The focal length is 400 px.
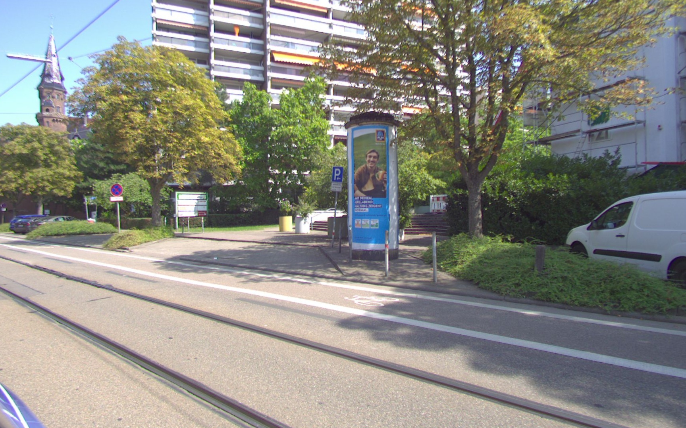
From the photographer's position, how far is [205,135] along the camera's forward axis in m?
21.0

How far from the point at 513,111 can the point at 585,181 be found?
657 cm

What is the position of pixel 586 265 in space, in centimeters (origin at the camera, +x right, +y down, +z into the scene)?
(417, 85, 695)

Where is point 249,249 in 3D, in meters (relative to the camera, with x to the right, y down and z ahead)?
(-3.93, 1.45, 16.48)

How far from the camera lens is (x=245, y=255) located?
14.4 m

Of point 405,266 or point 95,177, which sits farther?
point 95,177

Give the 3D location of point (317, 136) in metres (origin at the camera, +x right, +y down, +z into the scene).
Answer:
(-2.02, -5.97, 31.31)

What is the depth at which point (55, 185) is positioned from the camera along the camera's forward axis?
39952mm

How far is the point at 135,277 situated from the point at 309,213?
1450cm

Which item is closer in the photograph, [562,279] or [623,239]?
[562,279]

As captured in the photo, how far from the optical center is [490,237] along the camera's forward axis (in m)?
10.5

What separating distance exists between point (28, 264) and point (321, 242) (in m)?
10.7

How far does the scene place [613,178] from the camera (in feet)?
41.8

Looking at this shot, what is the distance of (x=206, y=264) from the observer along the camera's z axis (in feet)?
41.8

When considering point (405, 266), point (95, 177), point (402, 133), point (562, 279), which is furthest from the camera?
point (95, 177)

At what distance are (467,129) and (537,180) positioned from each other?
5065 millimetres

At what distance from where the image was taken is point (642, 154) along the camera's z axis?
63.1 feet

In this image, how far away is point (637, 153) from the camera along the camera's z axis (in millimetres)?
18916

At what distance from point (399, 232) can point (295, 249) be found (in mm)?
5875

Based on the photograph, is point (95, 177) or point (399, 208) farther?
point (95, 177)

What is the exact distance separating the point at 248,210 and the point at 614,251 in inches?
1349

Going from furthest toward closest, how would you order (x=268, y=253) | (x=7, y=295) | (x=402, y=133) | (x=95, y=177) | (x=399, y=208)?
(x=95, y=177) > (x=268, y=253) > (x=402, y=133) > (x=399, y=208) > (x=7, y=295)

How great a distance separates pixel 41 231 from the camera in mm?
27520
